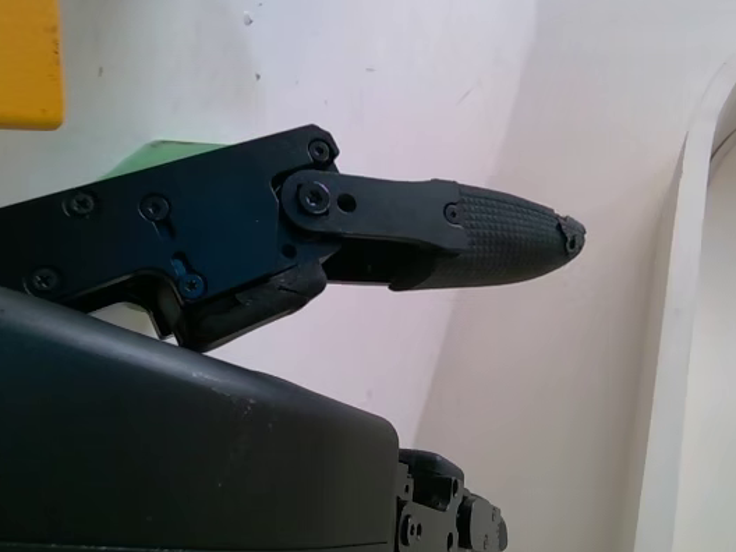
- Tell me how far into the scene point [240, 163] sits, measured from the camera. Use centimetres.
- ~9.0 centimetres
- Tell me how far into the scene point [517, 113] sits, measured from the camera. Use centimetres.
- ~92.2 centimetres
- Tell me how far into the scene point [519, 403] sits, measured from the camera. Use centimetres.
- ~83.8 centimetres
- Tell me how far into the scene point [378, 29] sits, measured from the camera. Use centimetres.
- ~39.2 centimetres
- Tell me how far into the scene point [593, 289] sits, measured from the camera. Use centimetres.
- ~92.4 centimetres
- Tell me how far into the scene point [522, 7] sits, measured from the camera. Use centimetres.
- ~84.0 centimetres
